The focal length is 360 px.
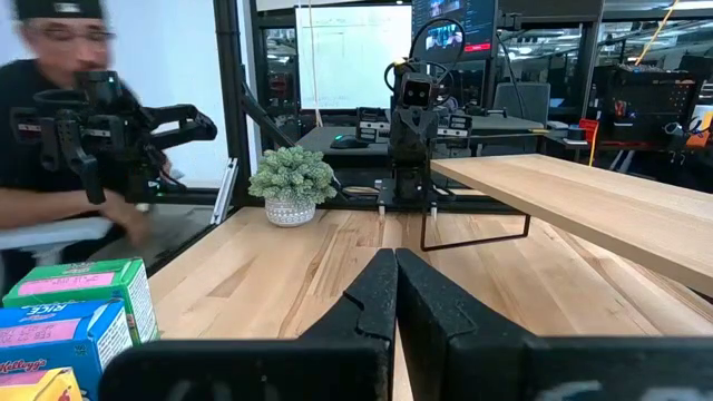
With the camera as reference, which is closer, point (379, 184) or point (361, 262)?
point (361, 262)

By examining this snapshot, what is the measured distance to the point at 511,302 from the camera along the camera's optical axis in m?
0.44

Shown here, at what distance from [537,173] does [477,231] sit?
22.4 cm

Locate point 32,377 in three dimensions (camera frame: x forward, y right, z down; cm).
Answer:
(16.9, -15.5, 8.2)

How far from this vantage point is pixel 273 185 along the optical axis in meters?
0.64

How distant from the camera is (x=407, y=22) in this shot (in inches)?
60.78

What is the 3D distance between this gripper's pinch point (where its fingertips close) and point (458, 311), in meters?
0.04

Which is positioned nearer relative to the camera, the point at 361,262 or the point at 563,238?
the point at 361,262

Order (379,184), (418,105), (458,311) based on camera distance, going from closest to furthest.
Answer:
(458,311) < (418,105) < (379,184)

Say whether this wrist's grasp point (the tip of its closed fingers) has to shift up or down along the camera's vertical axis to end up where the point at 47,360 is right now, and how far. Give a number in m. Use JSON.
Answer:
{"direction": "down", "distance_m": 0.067}

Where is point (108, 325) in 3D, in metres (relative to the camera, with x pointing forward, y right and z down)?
(0.217, -0.154, 0.075)

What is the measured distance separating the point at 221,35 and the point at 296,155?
0.929 feet

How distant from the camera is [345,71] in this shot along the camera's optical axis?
1604 millimetres

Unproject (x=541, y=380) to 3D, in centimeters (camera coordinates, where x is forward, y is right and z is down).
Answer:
(3.6, 1.8, 1.8)

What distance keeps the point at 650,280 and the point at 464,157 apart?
1.012 ft

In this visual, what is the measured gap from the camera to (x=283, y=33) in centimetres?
165.5

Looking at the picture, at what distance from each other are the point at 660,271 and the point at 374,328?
25.2 cm

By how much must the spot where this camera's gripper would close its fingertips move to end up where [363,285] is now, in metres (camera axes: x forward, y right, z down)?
(-0.030, -0.010, 0.000)

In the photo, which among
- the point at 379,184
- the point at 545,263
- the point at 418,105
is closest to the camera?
the point at 545,263

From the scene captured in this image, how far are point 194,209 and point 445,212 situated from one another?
538 mm

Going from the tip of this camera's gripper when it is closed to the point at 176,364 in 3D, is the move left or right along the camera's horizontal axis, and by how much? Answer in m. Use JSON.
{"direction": "left", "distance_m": 0.029}

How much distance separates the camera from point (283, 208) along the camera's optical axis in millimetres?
651

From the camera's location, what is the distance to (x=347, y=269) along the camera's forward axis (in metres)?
0.53

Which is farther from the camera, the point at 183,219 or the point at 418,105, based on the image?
the point at 183,219

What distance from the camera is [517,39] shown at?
2.75 m

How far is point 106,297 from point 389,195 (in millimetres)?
595

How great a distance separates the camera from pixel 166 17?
0.75 meters
